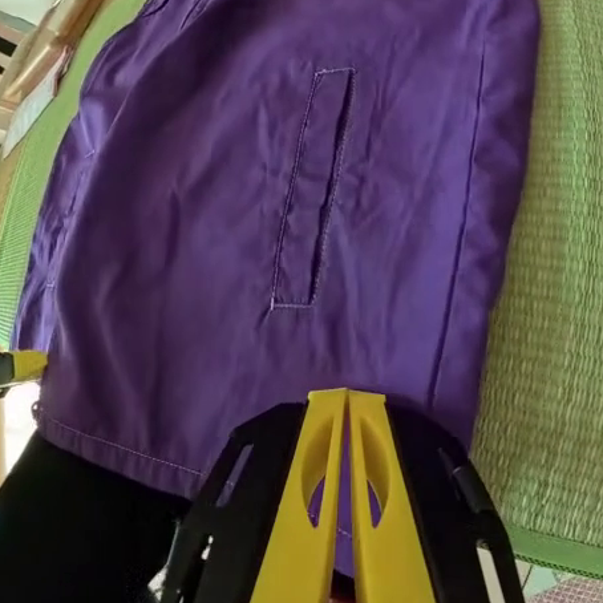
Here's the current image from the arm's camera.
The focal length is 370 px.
Question: I'd like the distance from the camera to point x=493, y=416. [centimetres] No need to be exact. Just the number.
Answer: 15

Question: What's the depth to point x=562, y=365? [centimetres] No need to be exact. Just the number.
Answer: 14

Question: camera distance: point x=571, y=405 less than point x=430, y=571?
Answer: No.

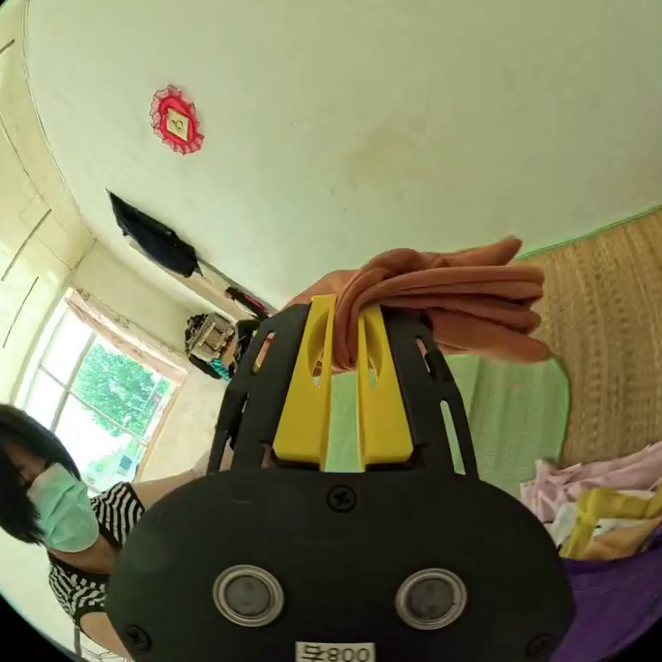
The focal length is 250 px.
Question: I'd like the distance from the camera to point x=197, y=306. [centimetres] No need to be exact. Just the number.
Answer: 285

Question: What's the depth to point x=554, y=440? [centimetres] No need to be exact. Just the number.
Answer: 30

Question: camera distance: point x=510, y=144 less than point x=446, y=186?
Answer: Yes.

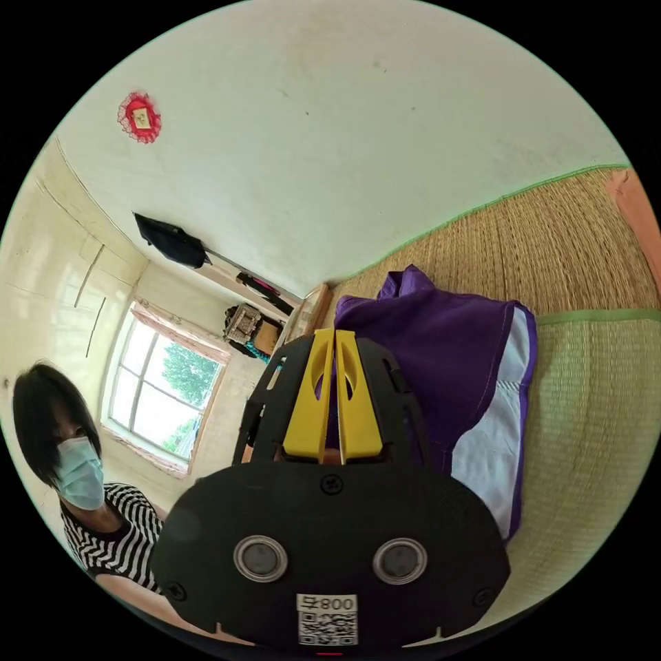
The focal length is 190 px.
Question: I'd like the distance from the camera to point x=312, y=295. [centimetres] No need to be exact. Just the number.
Answer: 104

Question: What's the depth to point x=367, y=401? [centimetres] No need to be exact. Just the number.
Answer: 7

Question: camera distance: point x=433, y=246 less than point x=268, y=315?
Answer: Yes.

